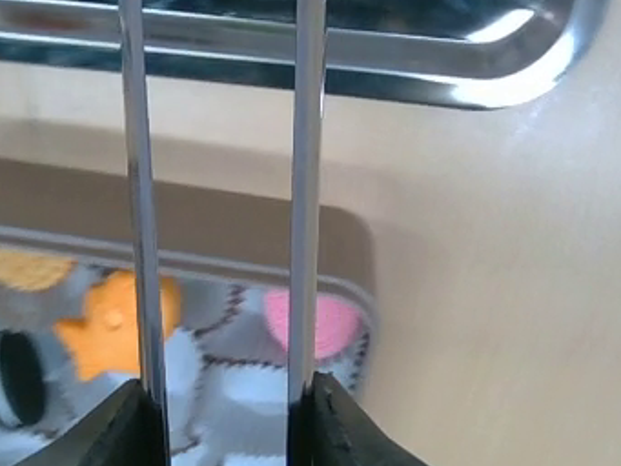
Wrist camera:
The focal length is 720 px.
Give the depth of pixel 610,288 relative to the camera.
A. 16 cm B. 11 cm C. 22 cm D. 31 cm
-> D
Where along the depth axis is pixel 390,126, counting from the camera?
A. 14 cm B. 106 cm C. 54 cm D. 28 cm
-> D
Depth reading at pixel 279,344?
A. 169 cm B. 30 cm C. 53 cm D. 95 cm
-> B
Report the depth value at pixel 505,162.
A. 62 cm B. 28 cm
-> B
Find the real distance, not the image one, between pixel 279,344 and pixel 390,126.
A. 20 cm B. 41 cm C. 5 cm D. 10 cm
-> D
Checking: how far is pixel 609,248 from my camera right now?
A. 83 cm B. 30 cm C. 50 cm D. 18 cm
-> B
